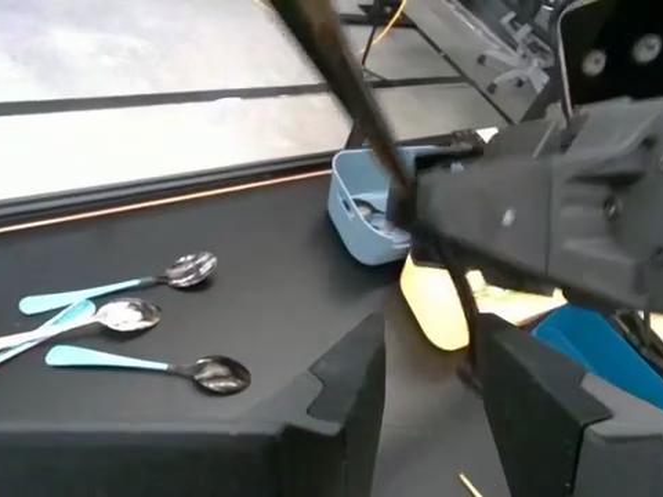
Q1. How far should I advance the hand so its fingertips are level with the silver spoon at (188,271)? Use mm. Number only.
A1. 332

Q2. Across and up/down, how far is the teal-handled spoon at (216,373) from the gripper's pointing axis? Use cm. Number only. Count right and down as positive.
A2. (-17, 19)

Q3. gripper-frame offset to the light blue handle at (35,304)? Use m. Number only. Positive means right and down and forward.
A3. (-0.33, 0.12, 0.26)

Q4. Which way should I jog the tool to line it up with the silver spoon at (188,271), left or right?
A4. left

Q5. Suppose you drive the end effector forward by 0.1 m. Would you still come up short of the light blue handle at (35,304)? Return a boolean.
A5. True

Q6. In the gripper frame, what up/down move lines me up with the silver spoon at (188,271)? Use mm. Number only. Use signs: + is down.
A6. 120

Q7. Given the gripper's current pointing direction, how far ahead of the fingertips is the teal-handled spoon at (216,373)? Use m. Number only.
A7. 0.26

